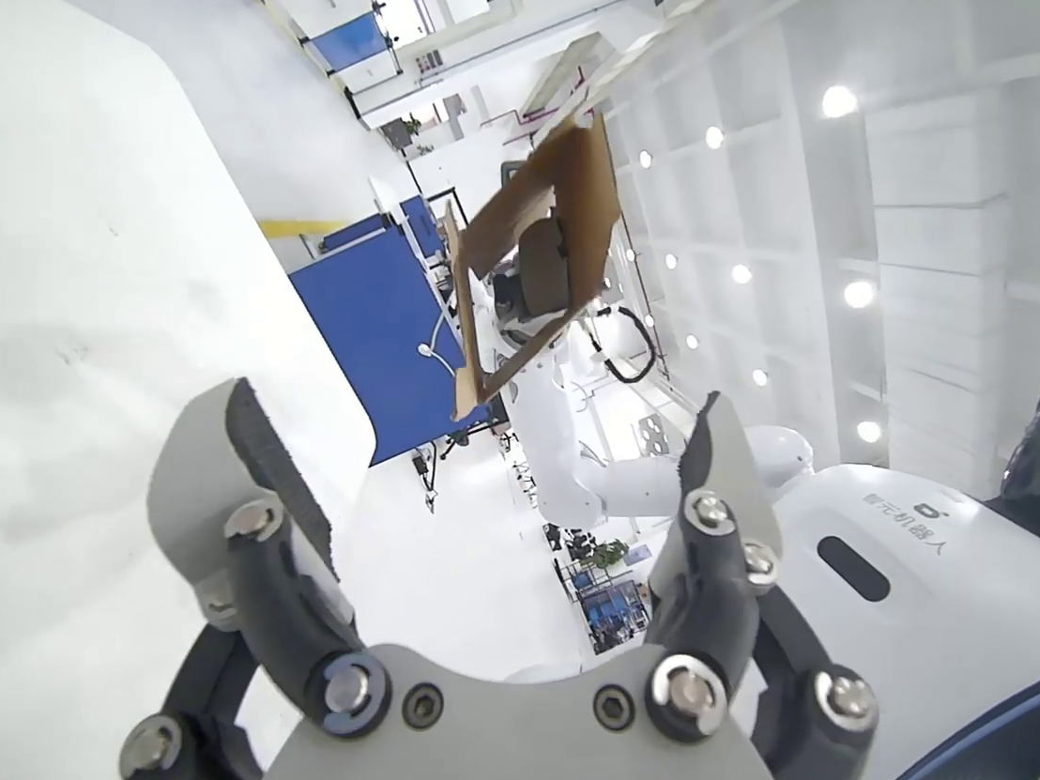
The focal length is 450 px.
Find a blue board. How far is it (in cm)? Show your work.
Position in the image: (369, 298)
Endpoints: (347, 249), (431, 440)
Span in the image = √((431 − 347)² + (440 − 249)²) = 209 px
Actual span ≈ 59.1 cm
Depth = focal length × actual span / span in the image = 450 × 59.1 / 209 = 127.2 cm
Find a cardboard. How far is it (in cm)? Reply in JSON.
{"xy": [573, 164], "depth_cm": 21.5}
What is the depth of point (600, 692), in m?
0.063
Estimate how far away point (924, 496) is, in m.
0.377
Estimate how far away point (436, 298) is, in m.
1.251
